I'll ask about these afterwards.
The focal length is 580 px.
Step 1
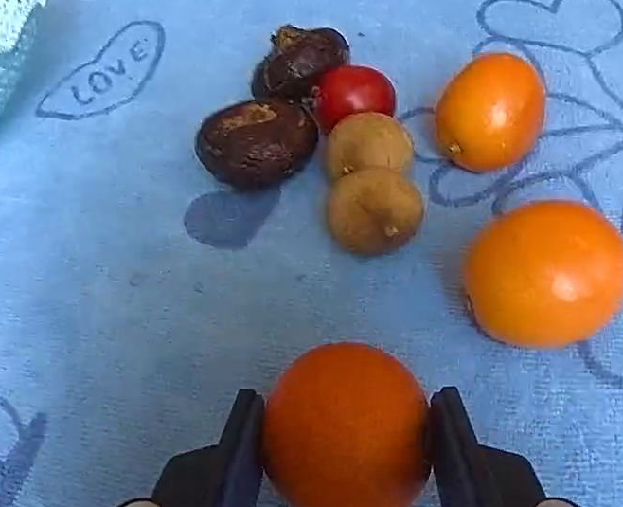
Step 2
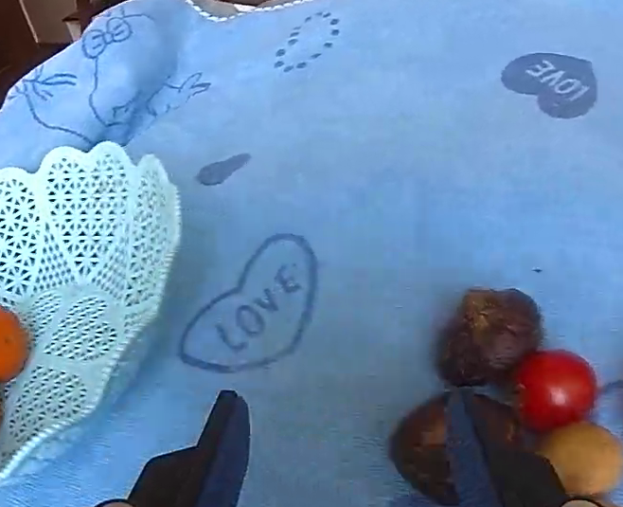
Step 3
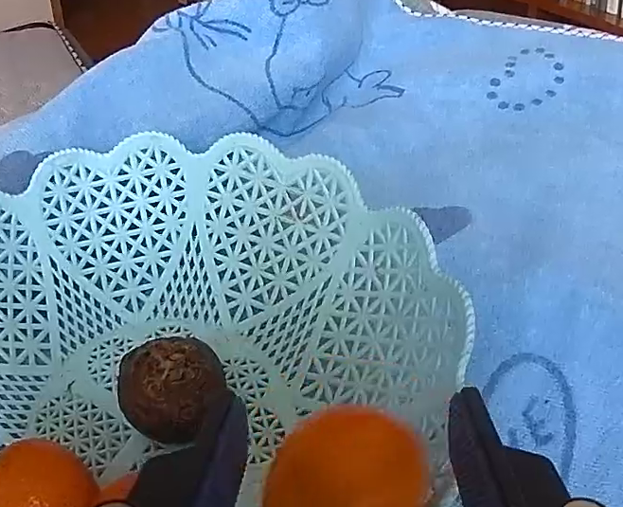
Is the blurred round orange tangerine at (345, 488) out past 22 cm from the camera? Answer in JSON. {"value": false}
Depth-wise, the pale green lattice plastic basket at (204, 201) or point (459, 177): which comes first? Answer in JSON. {"value": "pale green lattice plastic basket at (204, 201)"}
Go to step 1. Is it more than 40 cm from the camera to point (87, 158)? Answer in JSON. {"value": false}
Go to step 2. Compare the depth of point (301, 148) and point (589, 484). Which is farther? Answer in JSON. {"value": "point (301, 148)"}
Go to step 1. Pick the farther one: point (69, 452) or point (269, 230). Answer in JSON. {"value": "point (269, 230)"}
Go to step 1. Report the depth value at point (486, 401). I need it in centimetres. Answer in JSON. {"value_cm": 14.0}
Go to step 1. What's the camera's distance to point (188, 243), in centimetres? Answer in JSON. {"value_cm": 19.0}
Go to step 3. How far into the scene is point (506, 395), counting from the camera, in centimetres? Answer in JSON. {"value_cm": 19.9}
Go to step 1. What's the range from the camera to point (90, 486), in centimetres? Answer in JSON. {"value_cm": 13.9}
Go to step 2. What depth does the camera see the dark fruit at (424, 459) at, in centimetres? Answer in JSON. {"value_cm": 16.9}
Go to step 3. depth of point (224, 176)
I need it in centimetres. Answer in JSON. {"value_cm": 24.3}
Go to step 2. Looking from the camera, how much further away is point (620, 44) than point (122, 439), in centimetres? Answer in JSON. {"value_cm": 12.6}
